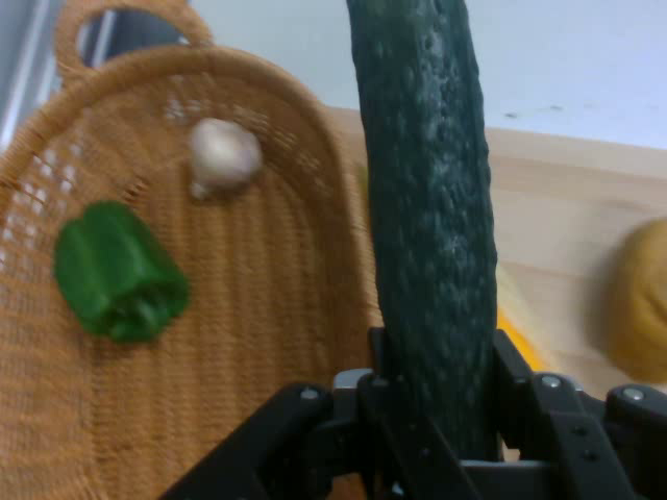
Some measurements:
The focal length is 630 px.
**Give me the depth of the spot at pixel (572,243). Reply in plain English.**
Looks like 39.3 cm.

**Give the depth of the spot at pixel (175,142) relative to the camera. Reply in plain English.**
About 47.6 cm.

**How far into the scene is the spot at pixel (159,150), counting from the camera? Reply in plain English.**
It's 47.7 cm away.

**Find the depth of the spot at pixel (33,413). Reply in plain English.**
About 40.2 cm.

